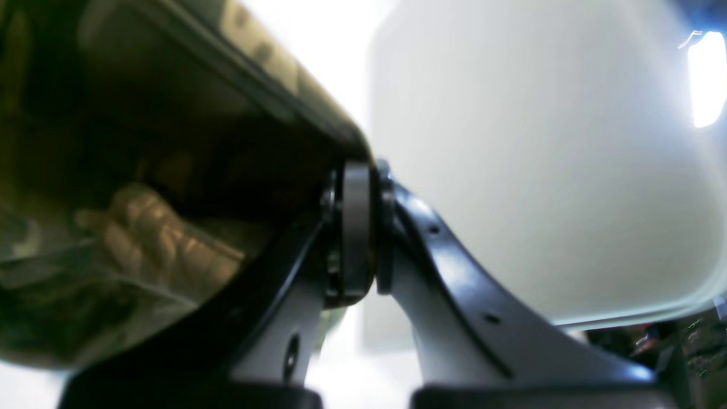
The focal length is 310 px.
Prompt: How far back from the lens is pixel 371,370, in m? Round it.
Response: Around 0.49 m

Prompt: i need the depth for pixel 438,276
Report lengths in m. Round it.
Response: Around 0.07 m

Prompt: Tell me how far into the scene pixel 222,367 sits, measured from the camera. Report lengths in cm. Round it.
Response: Around 5 cm

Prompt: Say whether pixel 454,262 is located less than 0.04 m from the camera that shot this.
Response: No

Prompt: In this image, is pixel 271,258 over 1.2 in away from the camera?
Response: Yes

